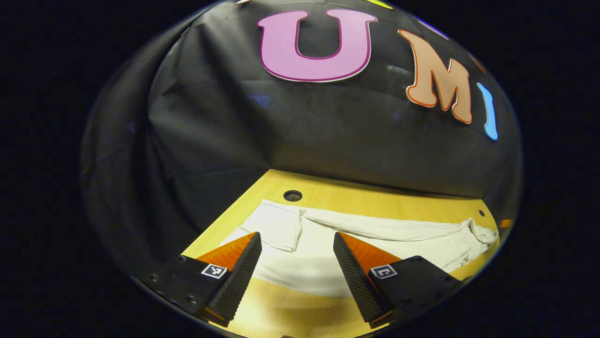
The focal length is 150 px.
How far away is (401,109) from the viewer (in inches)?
10.50

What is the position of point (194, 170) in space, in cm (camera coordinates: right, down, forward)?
(-39.0, -0.7, 45.4)

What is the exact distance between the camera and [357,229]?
0.277m

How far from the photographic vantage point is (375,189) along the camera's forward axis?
44.1cm

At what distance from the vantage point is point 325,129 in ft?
1.201

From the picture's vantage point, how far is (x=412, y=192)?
41.4 cm

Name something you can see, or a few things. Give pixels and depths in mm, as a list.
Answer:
- trousers (318, 257): 237 mm

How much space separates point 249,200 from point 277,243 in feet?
0.577

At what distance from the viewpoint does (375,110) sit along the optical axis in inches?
11.54

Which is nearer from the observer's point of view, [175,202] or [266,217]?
[266,217]

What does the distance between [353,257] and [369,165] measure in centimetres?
35.4

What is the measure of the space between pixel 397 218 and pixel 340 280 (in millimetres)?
242

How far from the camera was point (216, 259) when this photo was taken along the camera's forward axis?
0.262ft

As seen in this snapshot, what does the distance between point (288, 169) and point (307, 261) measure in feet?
1.126

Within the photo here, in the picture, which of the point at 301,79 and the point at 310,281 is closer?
the point at 310,281

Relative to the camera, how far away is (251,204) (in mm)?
377

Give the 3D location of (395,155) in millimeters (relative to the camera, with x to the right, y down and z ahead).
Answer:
(260, -51, 347)

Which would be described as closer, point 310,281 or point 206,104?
point 310,281
